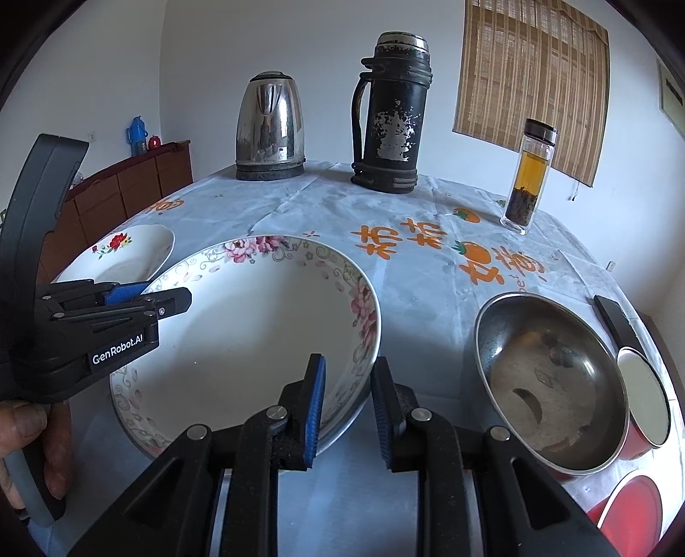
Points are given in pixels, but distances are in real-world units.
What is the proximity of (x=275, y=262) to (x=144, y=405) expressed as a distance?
0.471ft

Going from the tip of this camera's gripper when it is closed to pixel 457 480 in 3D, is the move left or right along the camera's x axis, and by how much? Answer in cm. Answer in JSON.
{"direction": "right", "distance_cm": 2.6}

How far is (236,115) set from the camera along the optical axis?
5.165 feet

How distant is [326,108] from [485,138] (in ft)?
3.56

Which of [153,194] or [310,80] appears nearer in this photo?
[310,80]

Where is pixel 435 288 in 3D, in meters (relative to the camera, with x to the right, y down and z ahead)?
(0.088, -0.006, 0.247)

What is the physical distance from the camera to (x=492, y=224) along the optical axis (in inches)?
16.40

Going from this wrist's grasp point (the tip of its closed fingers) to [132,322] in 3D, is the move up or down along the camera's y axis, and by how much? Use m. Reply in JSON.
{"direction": "up", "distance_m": 0.024}

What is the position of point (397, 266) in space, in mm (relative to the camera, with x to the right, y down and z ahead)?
(55, -30, 271)

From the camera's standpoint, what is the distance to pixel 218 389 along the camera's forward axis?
5.67 inches

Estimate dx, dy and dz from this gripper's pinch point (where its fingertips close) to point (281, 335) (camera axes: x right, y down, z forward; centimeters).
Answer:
(-4.5, -0.9, 4.8)

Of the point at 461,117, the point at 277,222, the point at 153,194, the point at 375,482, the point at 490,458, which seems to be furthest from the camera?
the point at 153,194

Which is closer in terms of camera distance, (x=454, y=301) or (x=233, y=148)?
(x=454, y=301)

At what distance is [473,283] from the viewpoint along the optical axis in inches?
10.28

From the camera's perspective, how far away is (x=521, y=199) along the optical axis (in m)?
0.38

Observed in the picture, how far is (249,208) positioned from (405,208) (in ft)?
0.82

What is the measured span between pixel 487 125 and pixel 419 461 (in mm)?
1896

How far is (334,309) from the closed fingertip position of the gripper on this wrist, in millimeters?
52

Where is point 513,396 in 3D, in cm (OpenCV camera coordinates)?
(10.7, 6.5, 13.3)

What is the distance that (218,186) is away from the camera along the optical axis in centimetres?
47.0

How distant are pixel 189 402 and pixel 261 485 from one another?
11.6 cm

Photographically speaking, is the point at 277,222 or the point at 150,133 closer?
the point at 277,222

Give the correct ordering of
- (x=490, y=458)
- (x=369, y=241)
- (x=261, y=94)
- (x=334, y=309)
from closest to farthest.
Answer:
(x=490, y=458) → (x=334, y=309) → (x=369, y=241) → (x=261, y=94)

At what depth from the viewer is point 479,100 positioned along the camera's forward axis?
1.17m

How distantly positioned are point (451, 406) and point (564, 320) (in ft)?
0.34

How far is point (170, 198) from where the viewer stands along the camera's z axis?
42.1 centimetres

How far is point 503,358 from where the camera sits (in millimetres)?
148
